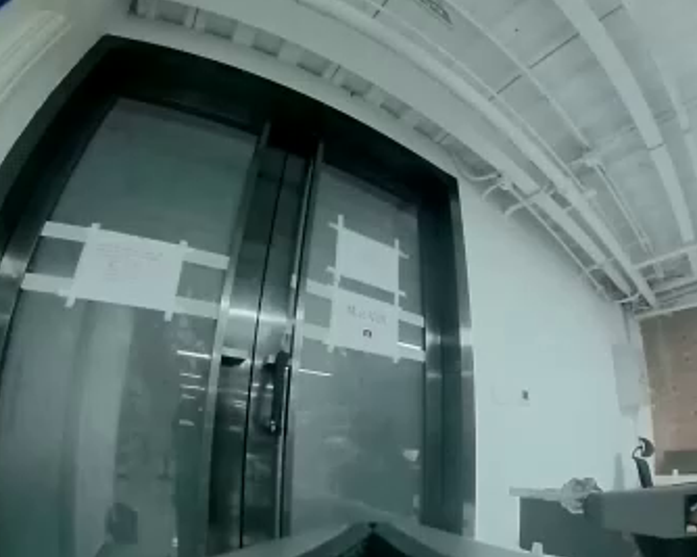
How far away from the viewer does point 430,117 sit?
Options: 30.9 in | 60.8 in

60.8 in

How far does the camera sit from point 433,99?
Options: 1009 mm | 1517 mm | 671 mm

1517 mm

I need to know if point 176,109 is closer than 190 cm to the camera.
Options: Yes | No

Yes

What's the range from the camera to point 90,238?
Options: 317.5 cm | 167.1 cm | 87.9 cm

87.9 cm

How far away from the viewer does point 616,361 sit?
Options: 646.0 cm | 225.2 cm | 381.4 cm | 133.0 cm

225.2 cm

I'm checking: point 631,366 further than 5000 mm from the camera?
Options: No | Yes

No

